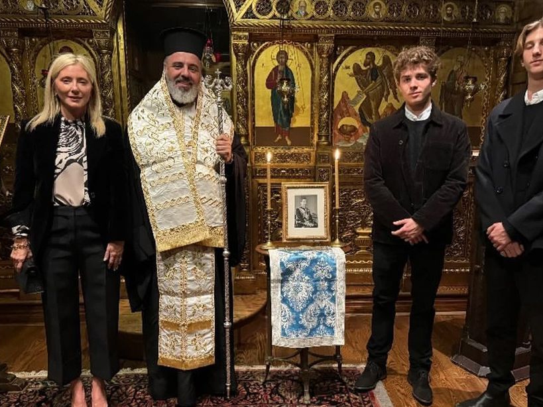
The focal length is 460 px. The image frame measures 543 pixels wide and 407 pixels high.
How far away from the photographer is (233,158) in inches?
106

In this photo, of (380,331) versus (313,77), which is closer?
(380,331)

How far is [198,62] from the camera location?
251 cm

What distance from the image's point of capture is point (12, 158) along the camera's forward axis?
13.5 ft

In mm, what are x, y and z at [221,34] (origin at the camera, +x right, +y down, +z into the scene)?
(-534, -1826, 4993)

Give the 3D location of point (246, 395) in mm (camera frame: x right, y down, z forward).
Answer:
(-151, 1191, 2871)

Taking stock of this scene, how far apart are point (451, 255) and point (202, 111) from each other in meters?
2.96

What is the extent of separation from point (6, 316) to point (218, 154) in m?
2.89

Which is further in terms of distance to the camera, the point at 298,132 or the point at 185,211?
the point at 298,132

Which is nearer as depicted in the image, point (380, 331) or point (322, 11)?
point (380, 331)

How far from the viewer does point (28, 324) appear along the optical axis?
13.4 feet

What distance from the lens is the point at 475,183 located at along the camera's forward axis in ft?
8.57

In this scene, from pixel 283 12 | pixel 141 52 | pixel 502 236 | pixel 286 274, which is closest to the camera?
pixel 502 236

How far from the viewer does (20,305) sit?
416cm

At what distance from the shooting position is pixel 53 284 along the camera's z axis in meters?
2.49

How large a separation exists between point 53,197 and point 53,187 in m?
0.05

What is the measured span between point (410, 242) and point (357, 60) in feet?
7.14

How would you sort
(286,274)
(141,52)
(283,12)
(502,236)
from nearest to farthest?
(502,236), (286,274), (283,12), (141,52)

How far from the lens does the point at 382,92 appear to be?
4.26m

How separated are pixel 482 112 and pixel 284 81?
1.95 m

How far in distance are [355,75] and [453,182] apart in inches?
76.8

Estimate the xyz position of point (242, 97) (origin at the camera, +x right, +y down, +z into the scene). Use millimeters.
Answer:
(-254, -948, 4147)

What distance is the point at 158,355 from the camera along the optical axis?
2.70 m
